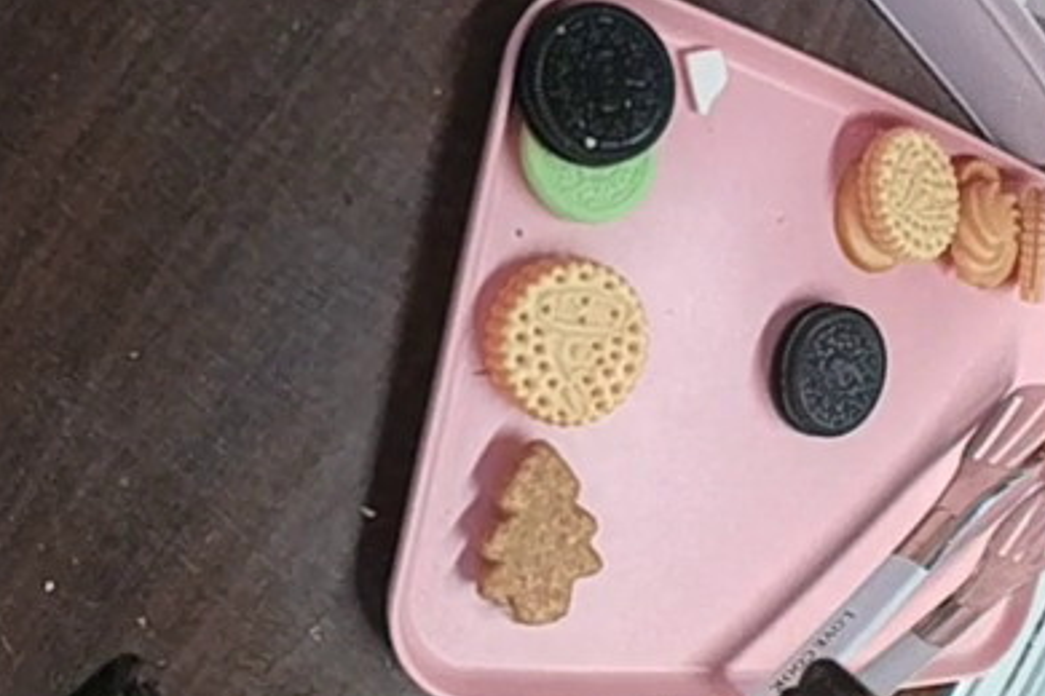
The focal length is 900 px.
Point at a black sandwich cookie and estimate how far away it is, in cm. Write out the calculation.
Pixel: (593, 81)
Endpoints: (597, 4), (597, 164)
Apparent span = 164 - 4 = 160 px
Real span ≈ 4.6 cm
Depth = focal length * real span / apparent span = 900 * 4.6 / 160 = 25.9 cm
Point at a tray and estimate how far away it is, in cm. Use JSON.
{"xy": [743, 523], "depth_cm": 28.7}
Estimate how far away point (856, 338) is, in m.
0.288
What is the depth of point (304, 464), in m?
0.239
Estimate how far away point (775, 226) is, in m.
0.289
